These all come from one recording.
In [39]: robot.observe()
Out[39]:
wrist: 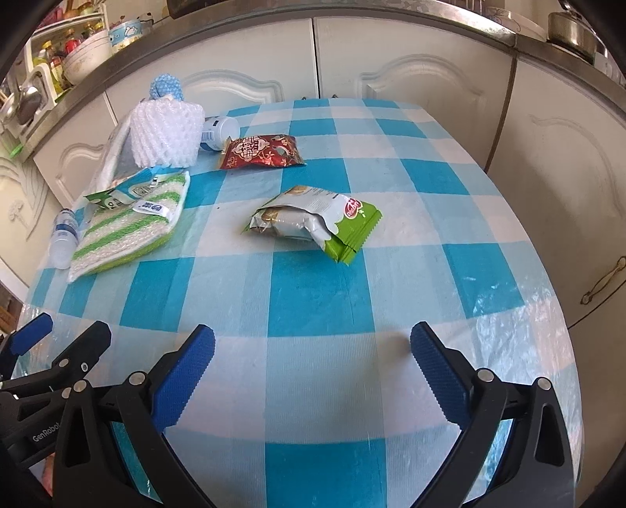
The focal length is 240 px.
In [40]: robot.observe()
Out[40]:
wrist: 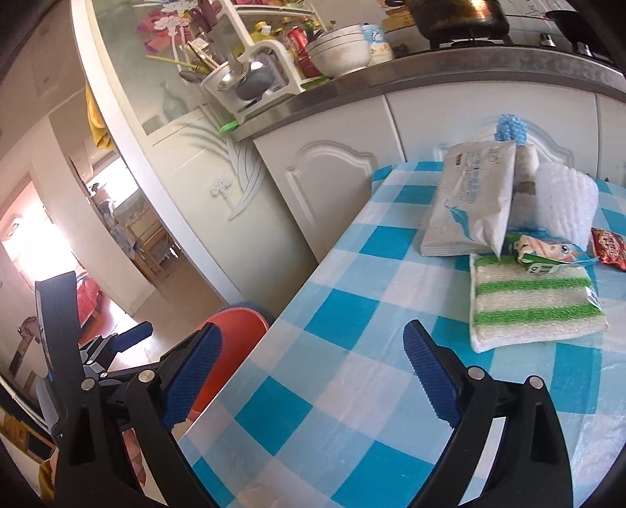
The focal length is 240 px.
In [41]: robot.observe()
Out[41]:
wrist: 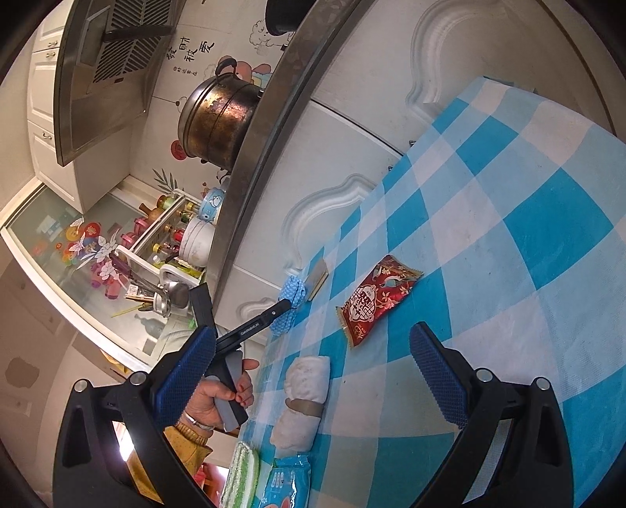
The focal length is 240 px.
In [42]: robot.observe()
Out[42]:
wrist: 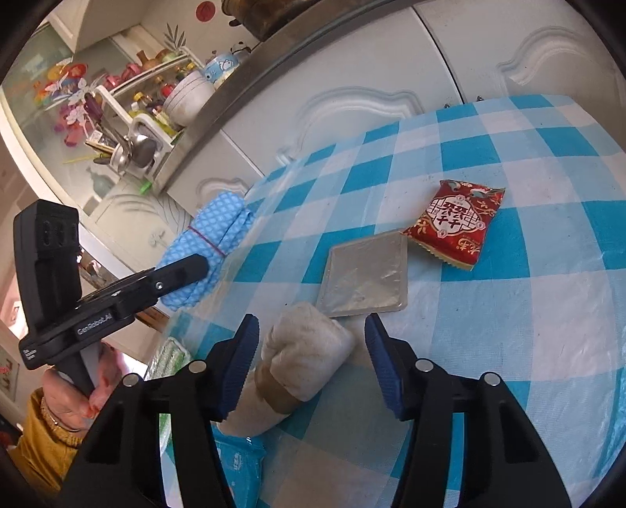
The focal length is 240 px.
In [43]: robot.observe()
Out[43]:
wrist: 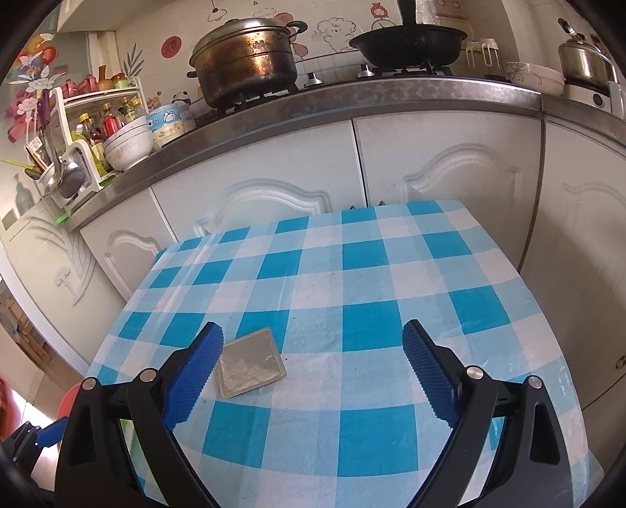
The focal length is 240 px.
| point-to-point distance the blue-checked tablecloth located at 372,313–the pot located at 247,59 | 0.56 m. |
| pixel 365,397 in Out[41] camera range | 0.16 m. |
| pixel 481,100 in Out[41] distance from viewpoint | 0.17 m. |
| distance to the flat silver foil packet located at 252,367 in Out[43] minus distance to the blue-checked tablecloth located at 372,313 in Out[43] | -0.03 m. |
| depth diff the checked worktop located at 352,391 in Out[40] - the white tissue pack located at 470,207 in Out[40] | -0.03 m. |
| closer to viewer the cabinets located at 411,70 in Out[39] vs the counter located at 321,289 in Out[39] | The counter. |
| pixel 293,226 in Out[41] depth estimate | 0.45 m. |
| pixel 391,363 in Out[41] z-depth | 0.15 m. |
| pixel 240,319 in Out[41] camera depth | 0.77 m. |
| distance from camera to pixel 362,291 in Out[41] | 0.20 m. |
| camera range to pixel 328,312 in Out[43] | 0.24 m. |
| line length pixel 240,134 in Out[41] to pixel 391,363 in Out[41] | 0.55 m. |
